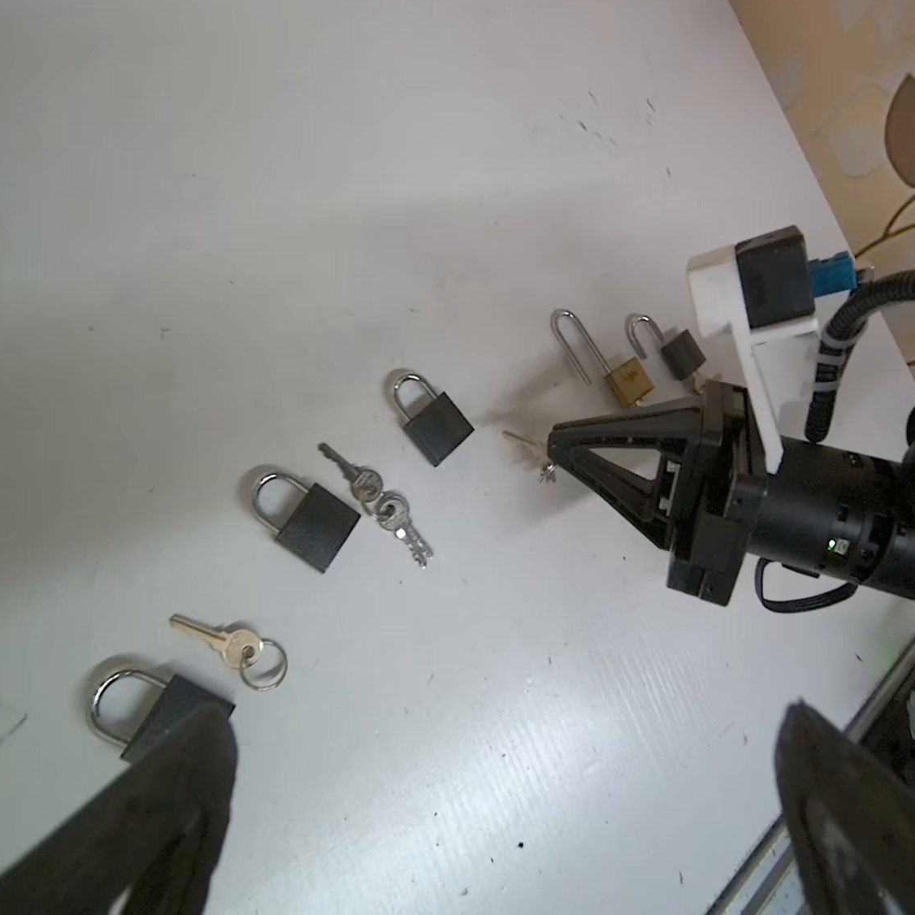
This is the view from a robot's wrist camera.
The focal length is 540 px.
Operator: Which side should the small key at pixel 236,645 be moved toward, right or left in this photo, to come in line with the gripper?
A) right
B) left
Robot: A) right
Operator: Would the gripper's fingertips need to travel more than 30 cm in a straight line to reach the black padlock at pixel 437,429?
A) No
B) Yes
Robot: A) No
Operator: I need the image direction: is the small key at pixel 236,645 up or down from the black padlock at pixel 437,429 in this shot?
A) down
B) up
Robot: A) down
